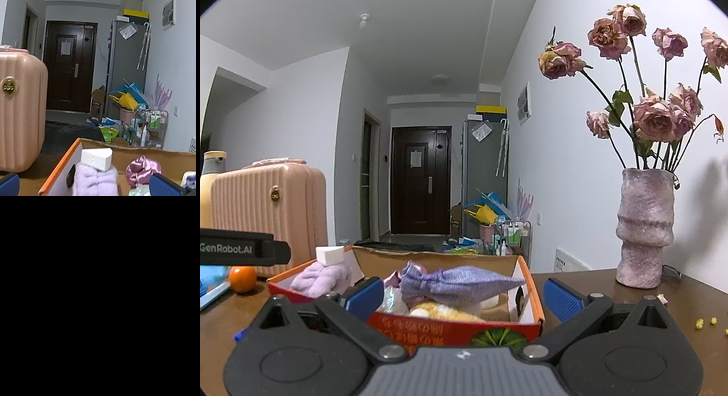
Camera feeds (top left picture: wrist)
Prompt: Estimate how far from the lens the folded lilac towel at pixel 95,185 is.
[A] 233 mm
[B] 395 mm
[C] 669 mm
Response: A

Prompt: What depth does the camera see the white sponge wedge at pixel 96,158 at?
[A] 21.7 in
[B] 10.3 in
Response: B

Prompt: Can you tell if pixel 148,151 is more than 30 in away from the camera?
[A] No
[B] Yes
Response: A

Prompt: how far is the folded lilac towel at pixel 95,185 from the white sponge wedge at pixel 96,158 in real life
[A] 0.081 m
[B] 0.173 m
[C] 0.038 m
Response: C

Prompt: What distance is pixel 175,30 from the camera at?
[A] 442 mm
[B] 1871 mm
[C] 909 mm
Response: B

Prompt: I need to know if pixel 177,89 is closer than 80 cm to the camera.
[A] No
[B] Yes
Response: A

